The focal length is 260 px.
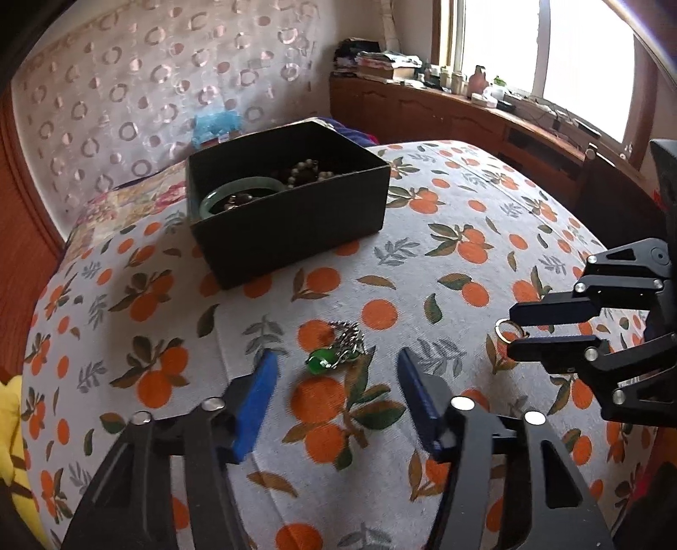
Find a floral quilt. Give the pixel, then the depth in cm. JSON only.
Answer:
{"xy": [140, 197], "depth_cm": 85.8}

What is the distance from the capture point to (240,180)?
0.669 feet

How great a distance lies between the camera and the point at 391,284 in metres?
0.17

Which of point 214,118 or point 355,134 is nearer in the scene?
point 355,134

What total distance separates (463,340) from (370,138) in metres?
1.23

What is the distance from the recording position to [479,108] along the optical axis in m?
0.91

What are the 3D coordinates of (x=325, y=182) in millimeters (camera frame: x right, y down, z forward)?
(-7, -59, 138)

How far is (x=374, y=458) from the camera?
10.1 centimetres

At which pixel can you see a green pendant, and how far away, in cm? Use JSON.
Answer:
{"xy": [331, 355], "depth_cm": 12.7}

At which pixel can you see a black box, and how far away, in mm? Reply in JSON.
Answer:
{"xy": [292, 229], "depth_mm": 151}

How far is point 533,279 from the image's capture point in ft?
0.55

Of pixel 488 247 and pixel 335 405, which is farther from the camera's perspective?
pixel 488 247

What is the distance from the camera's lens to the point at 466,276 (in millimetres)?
169

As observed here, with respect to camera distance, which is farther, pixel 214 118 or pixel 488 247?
pixel 214 118

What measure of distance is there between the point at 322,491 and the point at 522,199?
343 millimetres

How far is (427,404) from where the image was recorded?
0.08m

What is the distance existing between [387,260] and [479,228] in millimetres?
101

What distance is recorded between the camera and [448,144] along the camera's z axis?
0.34 metres

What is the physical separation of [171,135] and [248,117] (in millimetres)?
604

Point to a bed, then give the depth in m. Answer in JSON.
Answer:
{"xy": [487, 220], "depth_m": 0.212}

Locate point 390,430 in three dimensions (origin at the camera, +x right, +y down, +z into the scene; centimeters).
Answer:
(2.5, 6.8, 11.0)
